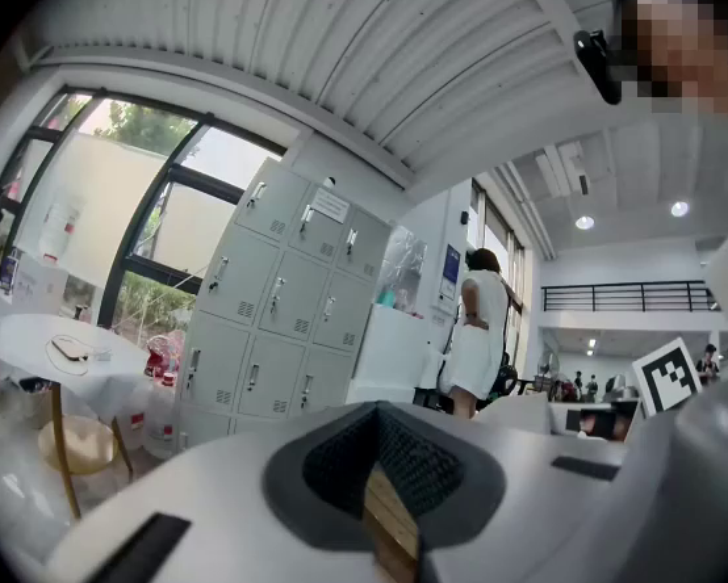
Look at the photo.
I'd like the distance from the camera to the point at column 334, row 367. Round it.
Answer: 1.1 metres.
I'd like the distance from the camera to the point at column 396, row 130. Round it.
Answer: 1.6 metres.
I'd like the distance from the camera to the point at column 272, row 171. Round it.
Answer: 1.0 metres.
